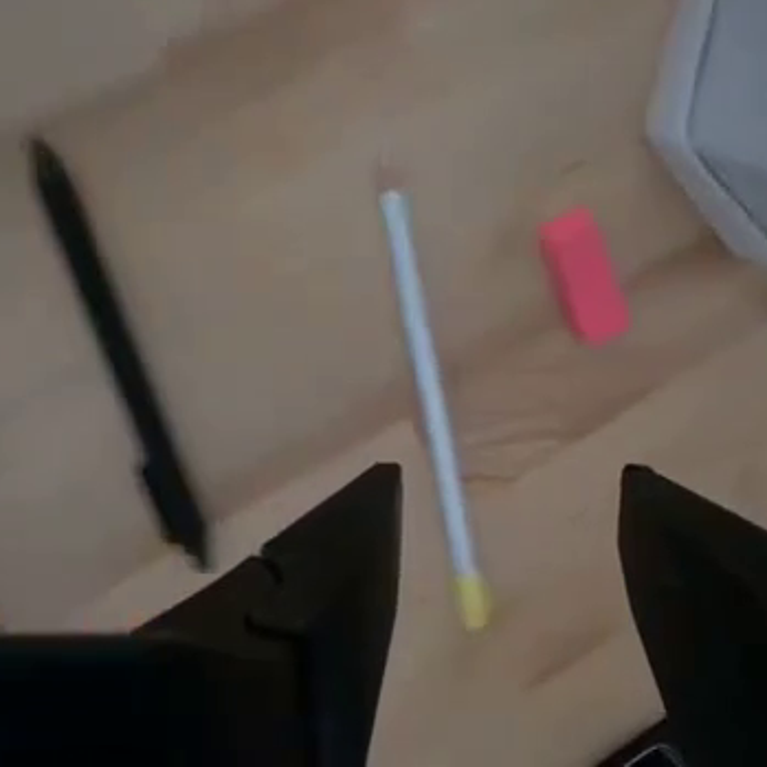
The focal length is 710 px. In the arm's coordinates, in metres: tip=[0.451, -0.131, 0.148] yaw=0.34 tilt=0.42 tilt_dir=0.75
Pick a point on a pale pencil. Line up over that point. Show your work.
Pale pencil: at (429, 394)
Where the gripper would land: (319, 358)
Error right in the picture ≈ 0.039 m
Error up in the picture ≈ -0.015 m
Picture right, in the arm's axes = (cos(yaw), sin(yaw)) = (cos(0.34), sin(0.34)) = (0.943, 0.333)
Picture up, in the arm's axes = (-sin(yaw), cos(yaw)) = (-0.333, 0.943)
Move = error right · picture right + error up · picture up = 0.039 · (0.943, 0.333) + (-0.015) · (-0.333, 0.943) = (0.042, -0.001) m
New position = tip + move = (0.451, -0.131) + (0.042, -0.001) = (0.493, -0.132) m
Distance to move = √(0.042² + (-0.001)²) = 0.042 m
Already lined up (within 0.02 m)? 0.042 ≥ 0.02, so no
